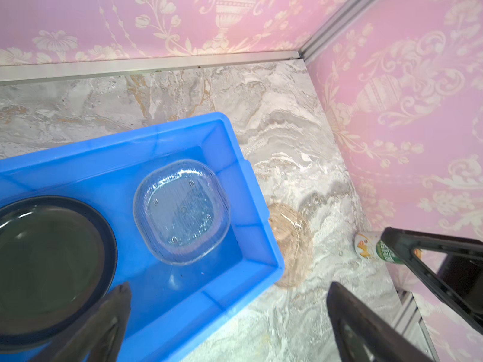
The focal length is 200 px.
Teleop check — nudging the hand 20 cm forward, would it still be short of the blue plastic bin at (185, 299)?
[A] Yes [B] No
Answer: [B] No
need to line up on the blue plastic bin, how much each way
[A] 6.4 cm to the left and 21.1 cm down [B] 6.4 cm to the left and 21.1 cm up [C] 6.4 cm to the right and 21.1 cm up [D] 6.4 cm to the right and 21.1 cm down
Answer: [A] 6.4 cm to the left and 21.1 cm down
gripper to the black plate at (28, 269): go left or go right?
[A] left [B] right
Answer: [A] left
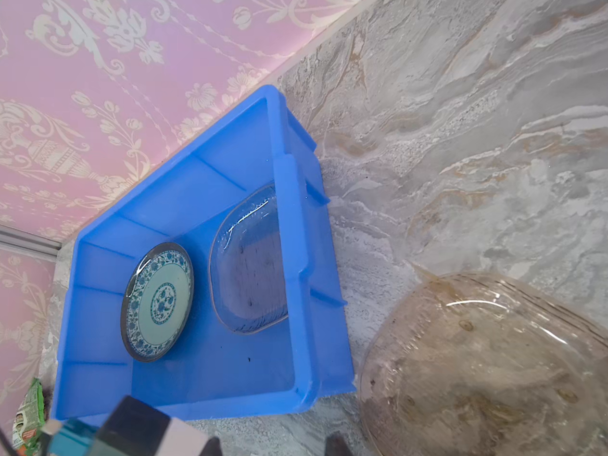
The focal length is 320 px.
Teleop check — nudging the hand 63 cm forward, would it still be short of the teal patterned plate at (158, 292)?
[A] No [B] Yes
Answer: [A] No
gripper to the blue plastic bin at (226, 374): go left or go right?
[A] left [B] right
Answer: [A] left
